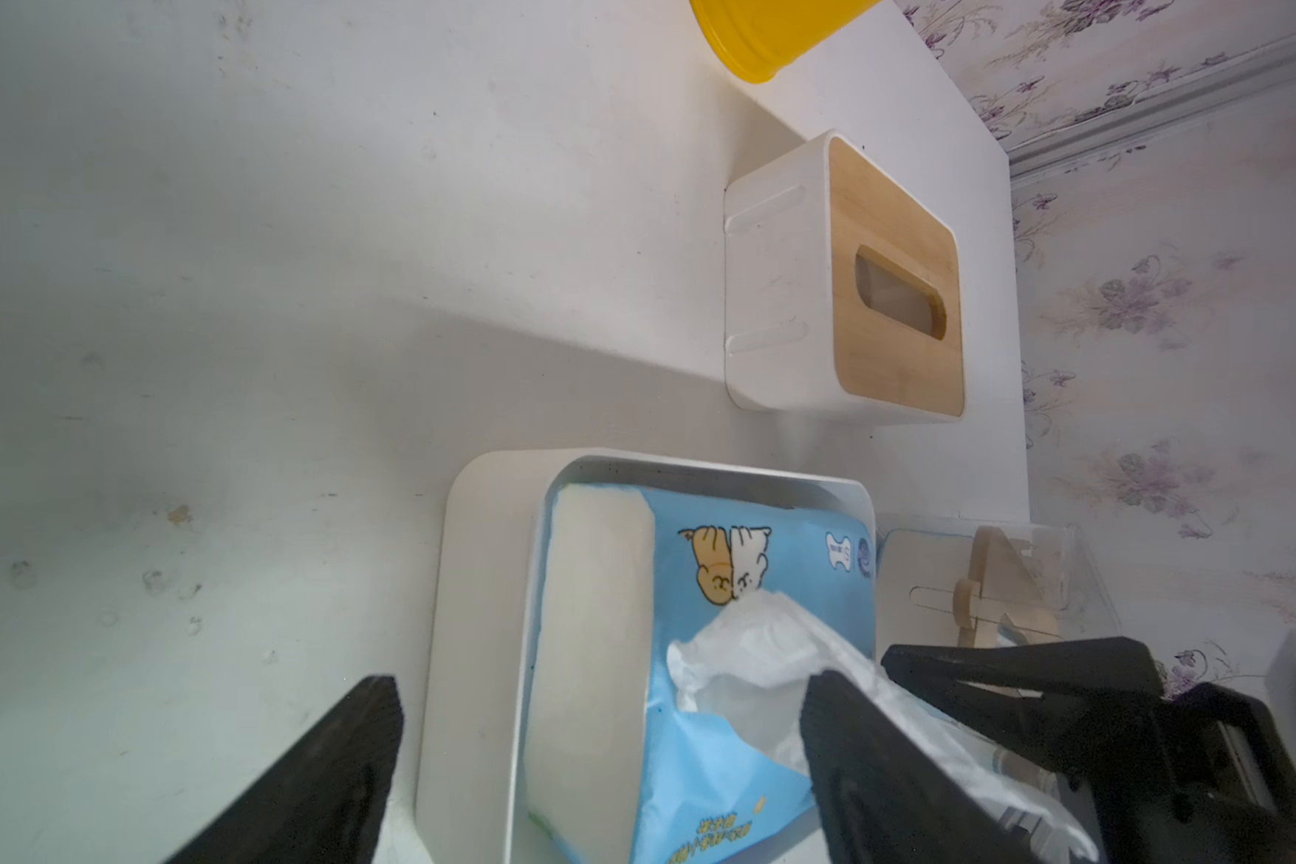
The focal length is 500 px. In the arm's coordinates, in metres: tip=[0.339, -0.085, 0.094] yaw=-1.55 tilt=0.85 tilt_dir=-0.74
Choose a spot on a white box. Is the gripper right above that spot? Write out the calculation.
White box: at (454, 800)
Where the gripper would land: (528, 651)
Gap right in the image ≈ -0.006 m
Gap up in the image ≈ -0.043 m
Image right, in the arm's axes = (cos(yaw), sin(yaw)) = (cos(-1.55), sin(-1.55)) = (0.021, -1.000)
Image up, in the arm's axes = (-sin(yaw), cos(yaw)) = (1.000, 0.021)
Move = gap right · image right + gap up · image up = -0.006 · (0.021, -1.000) + (-0.043) · (1.000, 0.021) = (-0.043, 0.005) m
New position = tip + move = (0.339, -0.085) + (-0.043, 0.005) = (0.296, -0.080) m
Distance to move = √((-0.043)² + 0.005²) = 0.043 m
Lined up (within 0.02 m)? 0.043 ≥ 0.02, so no
